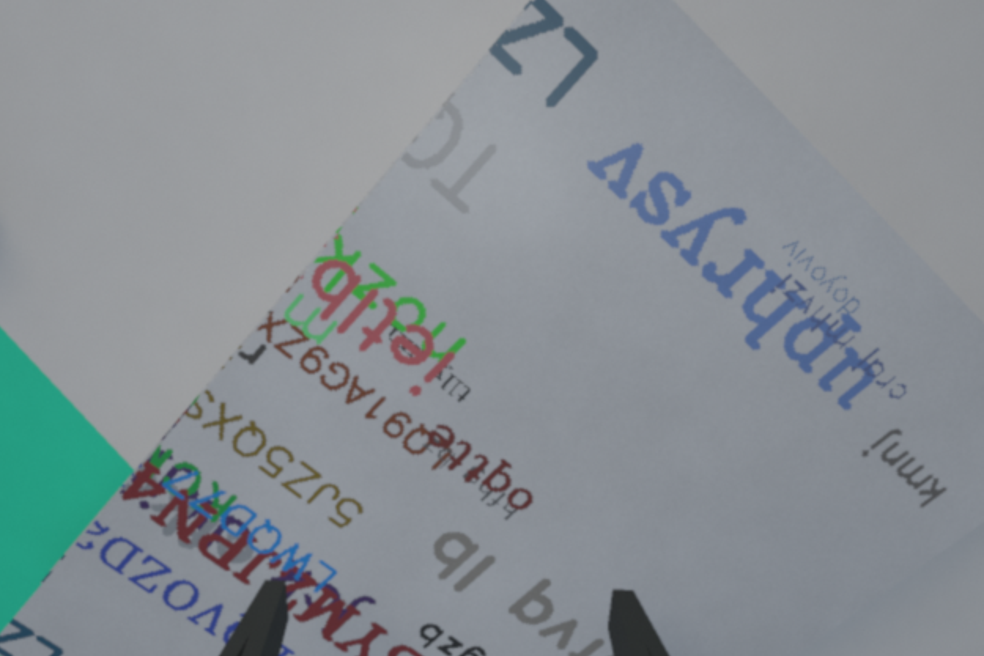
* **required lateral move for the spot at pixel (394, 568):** Left.
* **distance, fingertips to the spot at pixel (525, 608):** 35 millimeters.
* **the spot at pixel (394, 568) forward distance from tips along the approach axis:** 23 millimeters.
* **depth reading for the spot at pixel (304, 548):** 173 millimeters.
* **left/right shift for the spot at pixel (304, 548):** 33 millimeters left.
